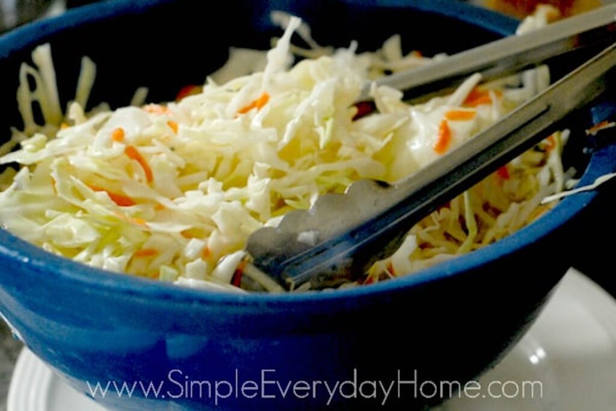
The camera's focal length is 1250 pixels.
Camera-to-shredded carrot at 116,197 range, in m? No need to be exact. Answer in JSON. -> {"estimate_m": 0.57}
